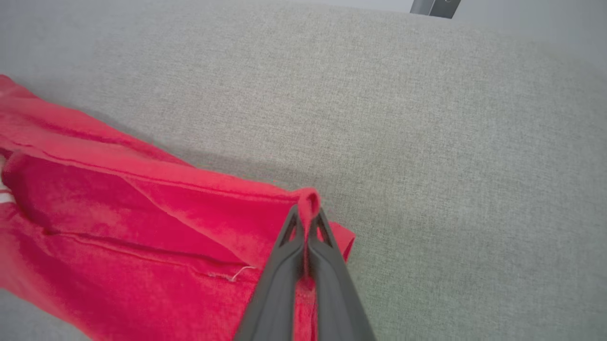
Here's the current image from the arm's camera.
I need to know if the surface at [176, 256] is closer than 100 millimetres to the camera. Answer: no
checking depth order, the surface at [289, 55] or the surface at [414, 163] nearer the camera? Answer: the surface at [414, 163]
Looking at this photo, would you say the surface at [117, 60] is nearer to the camera than the surface at [447, 105]? Answer: no
how far the surface at [176, 256] from the surface at [414, 163]
Report lengths in mm. Answer: about 199 millimetres
what is distance of the surface at [122, 260] to the camera
Report lengths in mm. Answer: about 168 millimetres
distance from camera to the surface at [192, 277], in mm? Answer: about 161 millimetres
